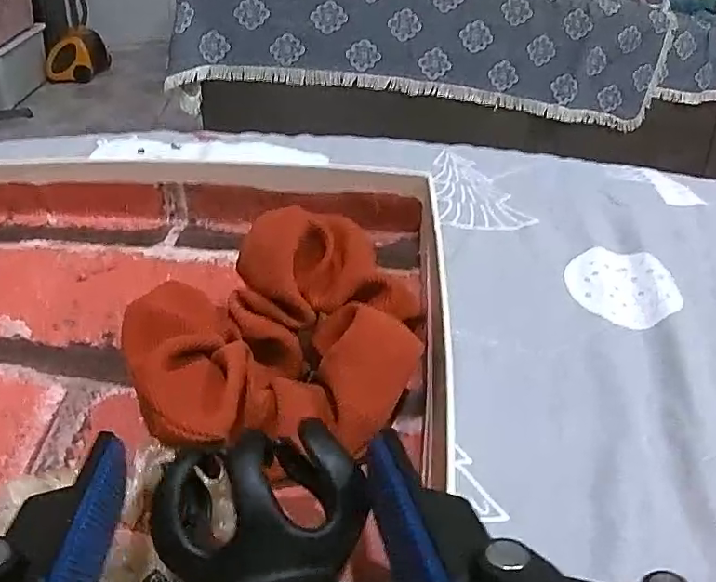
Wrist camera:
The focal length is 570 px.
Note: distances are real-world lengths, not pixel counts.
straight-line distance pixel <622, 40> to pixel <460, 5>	45 cm.
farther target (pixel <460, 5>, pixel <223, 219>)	Pixel <460, 5>.
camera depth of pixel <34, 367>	19 cm.
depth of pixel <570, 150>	147 cm.
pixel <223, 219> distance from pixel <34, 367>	11 cm.
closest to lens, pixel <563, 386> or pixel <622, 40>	Pixel <563, 386>.
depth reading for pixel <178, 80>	124 cm.
